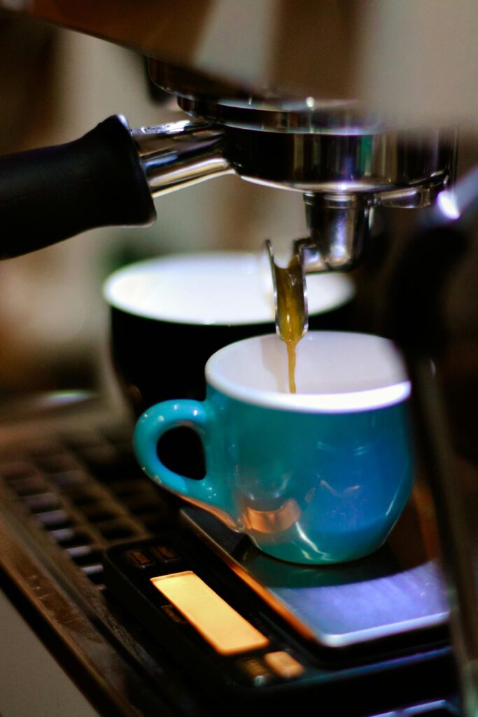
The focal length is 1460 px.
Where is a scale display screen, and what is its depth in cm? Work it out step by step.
Location: (208, 613)
Edges: (158, 575), (256, 649)
Apparent size = sqrt((256 - 158)**2 + (649 - 575)**2) = 123 px
Actual size ~ 3.5 cm
Distance = focal length * actual size / apparent size = 1460 * 3.5 / 123 = 41.5 cm
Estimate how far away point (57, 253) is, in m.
0.626
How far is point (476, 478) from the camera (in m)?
0.505
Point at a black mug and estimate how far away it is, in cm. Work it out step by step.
Location: (198, 326)
Edges: (116, 374), (341, 274)
Apparent size = sqrt((341 - 116)**2 + (374 - 274)**2) = 246 px
Actual size ~ 8.9 cm
Distance = focal length * actual size / apparent size = 1460 * 8.9 / 246 = 52.8 cm
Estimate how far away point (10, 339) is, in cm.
62.5
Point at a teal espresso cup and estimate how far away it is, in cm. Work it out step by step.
Location: (296, 445)
Edges: (135, 435), (412, 451)
Apparent size = sqrt((412 - 135)**2 + (451 - 435)**2) = 277 px
Actual size ~ 8.2 cm
Distance = focal length * actual size / apparent size = 1460 * 8.2 / 277 = 43.2 cm
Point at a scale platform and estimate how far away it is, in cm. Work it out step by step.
Location: (345, 587)
Edges: (183, 520), (446, 596)
Apparent size = sqrt((446 - 183)**2 + (596 - 520)**2) = 274 px
Actual size ~ 8.0 cm
Distance = focal length * actual size / apparent size = 1460 * 8.0 / 274 = 42.6 cm
